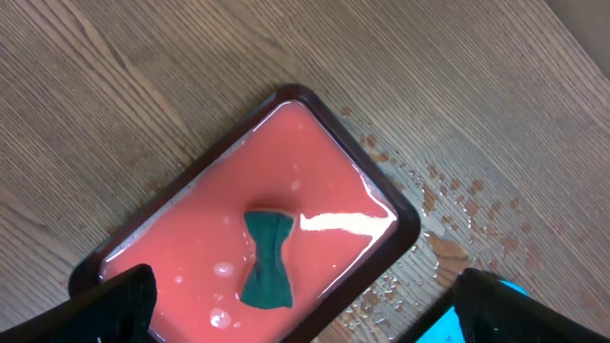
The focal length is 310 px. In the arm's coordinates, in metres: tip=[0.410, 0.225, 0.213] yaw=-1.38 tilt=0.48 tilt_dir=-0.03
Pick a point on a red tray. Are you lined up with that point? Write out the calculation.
Red tray: at (319, 162)
Where the gripper would land: (280, 208)
Offset right in the image ≈ 0.038 m
Offset up in the image ≈ 0.045 m
Image right, in the arm's axes = (cos(yaw), sin(yaw)) = (cos(-1.38), sin(-1.38)) = (0.190, -0.982)
Image up, in the arm's axes = (-sin(yaw), cos(yaw)) = (0.982, 0.190)
Move = offset right × image right + offset up × image up = 0.038 × (0.190, -0.982) + 0.045 × (0.982, 0.190) = (0.051, -0.029) m
Goal = tip + move = (0.410, 0.225) + (0.051, -0.029) = (0.461, 0.196) m
Length of the move = √(0.051² + (-0.029)²) = 0.059 m
Lined up (within 0.02 m)? 0.059 ≥ 0.02, so no
